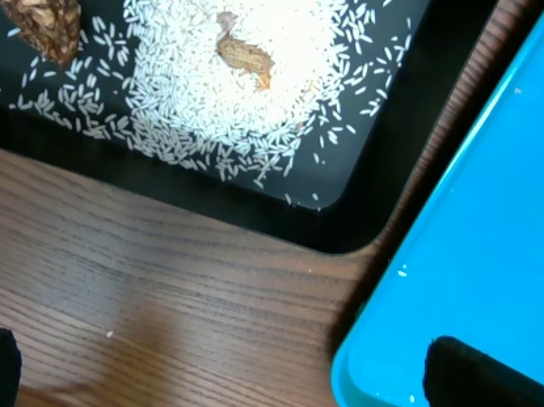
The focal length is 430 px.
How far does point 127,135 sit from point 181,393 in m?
0.174

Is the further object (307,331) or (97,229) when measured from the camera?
(307,331)

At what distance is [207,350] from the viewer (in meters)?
0.270

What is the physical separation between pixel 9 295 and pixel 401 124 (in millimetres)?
241

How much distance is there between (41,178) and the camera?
22.1 cm

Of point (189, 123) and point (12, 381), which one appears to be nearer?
point (12, 381)

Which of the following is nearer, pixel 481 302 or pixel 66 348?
pixel 66 348

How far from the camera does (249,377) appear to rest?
0.920 feet

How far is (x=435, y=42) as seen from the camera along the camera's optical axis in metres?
0.210

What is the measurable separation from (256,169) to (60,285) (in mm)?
135

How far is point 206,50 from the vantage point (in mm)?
207

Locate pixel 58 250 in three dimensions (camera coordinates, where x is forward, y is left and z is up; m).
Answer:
(0.235, 0.124, -0.027)

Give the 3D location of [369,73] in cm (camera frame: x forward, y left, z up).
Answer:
(22.5, -4.9, 6.7)

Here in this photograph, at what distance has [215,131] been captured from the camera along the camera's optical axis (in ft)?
0.730

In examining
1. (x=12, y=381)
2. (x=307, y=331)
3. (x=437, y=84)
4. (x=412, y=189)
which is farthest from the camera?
(x=307, y=331)

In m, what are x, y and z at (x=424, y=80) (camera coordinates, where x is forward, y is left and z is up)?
(0.213, -0.072, 0.059)

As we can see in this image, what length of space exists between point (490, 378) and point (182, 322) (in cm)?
20.9

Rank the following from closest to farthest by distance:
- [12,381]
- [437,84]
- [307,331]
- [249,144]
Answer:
[12,381] → [437,84] → [249,144] → [307,331]

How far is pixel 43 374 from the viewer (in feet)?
0.851

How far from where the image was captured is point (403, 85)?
22.5 centimetres

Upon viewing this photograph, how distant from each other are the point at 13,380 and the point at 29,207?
0.531 ft

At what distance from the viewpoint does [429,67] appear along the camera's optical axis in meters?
0.211
